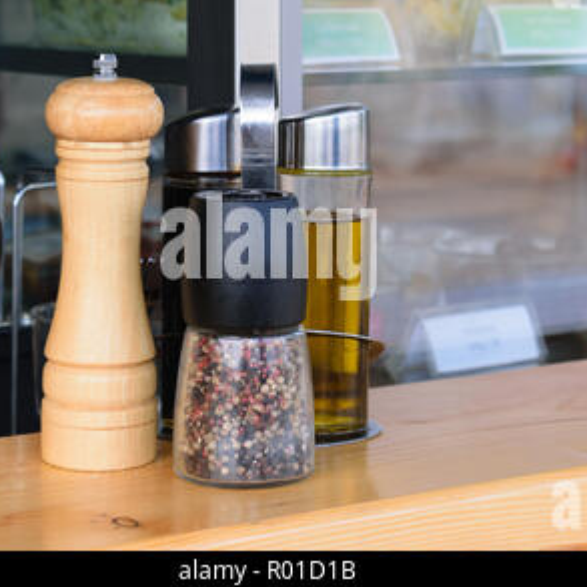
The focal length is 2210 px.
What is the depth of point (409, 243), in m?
2.032
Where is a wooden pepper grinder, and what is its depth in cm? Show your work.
Location: (101, 275)
Endpoints: (97, 467), (105, 55)
Span in pixels = √((105 - 97)² + (467 - 55)²) = 412 px
True span ≈ 20.8 cm
Distance = focal length × true span / span in pixels = 2210 × 20.8 / 412 = 111.6 cm
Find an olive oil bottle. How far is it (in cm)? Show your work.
Location: (335, 261)
Endpoints: (323, 109), (343, 437)
Span in pixels = √((343 - 323)² + (437 - 109)²) = 329 px
True span ≈ 17.1 cm
Distance = focal length × true span / span in pixels = 2210 × 17.1 / 329 = 114.9 cm
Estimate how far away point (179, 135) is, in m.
1.140
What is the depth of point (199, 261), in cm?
108.3
